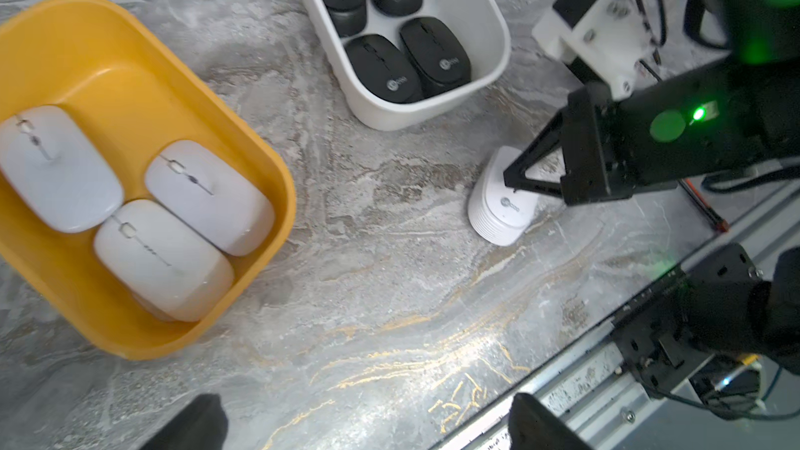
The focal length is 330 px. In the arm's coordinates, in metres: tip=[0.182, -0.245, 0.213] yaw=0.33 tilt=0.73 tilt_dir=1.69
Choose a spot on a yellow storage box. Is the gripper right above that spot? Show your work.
Yellow storage box: at (186, 73)
Going straight down, the gripper lands at: (325, 348)
Offset right in the picture ~ -0.114 m
Offset up in the picture ~ 0.194 m
Picture right, in the arm's axes = (cos(yaw), sin(yaw)) = (cos(0.33), sin(0.33)) = (0.946, 0.324)
Picture up, in the arm's axes = (-sin(yaw), cos(yaw)) = (-0.324, 0.946)
Move = offset right * picture right + offset up * picture up = -0.114 * (0.946, 0.324) + 0.194 * (-0.324, 0.946) = (-0.171, 0.147) m
New position = tip + move = (0.182, -0.245) + (-0.171, 0.147) = (0.011, -0.098) m
Length of the move = sqrt((-0.171)**2 + 0.147**2) = 0.225 m
Lined up (within 0.02 m)? 0.225 >= 0.02, so no
